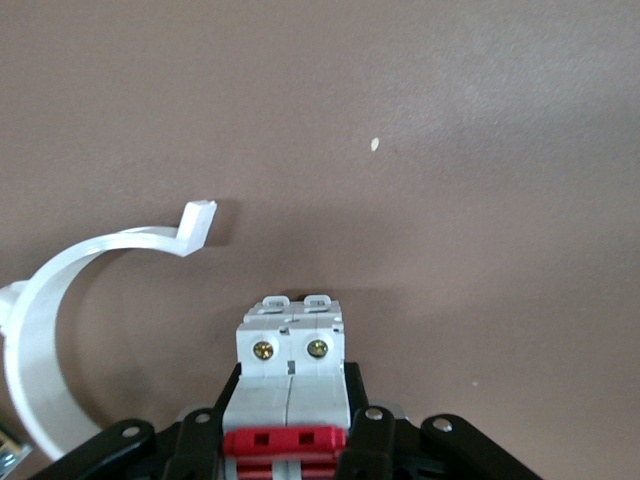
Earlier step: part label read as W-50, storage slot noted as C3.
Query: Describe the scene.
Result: Black gripper fingers at the bottom edge hold a white, two-part device with two brass-coloured screws and a red section. To the left is a curved white piece, open on one side, against a plain brownish surface. A small white speck is also visible on that surface.
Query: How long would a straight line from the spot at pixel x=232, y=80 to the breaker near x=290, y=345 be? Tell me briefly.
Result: approx 4.2 in
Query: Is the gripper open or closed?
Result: The gripper looks closed around the white and red device.
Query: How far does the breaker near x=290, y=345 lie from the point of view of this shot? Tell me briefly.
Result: 5.2 in from the camera.
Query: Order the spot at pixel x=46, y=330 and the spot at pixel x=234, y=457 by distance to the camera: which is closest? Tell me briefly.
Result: The spot at pixel x=234, y=457, by the look of it.
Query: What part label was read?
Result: W-50
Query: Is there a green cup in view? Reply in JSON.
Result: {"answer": "no"}
